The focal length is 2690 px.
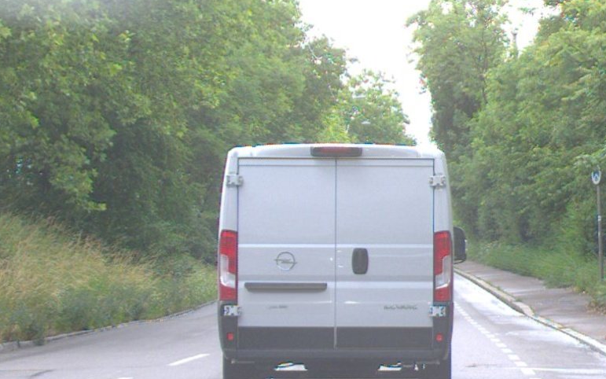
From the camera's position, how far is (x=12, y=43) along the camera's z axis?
38466 millimetres

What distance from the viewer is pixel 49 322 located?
40376mm

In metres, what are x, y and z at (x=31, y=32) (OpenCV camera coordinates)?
(-3.81, -2.18, 38.24)

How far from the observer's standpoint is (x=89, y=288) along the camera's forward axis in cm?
4508

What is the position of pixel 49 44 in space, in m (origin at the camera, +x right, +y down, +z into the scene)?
(-3.62, -2.06, 38.78)

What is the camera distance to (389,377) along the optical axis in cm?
2327

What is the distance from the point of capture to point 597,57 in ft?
205

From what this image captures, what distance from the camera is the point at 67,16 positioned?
39350mm

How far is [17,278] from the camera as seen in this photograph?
40031mm

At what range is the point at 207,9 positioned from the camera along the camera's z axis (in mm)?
57273

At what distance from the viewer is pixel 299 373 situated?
2326cm
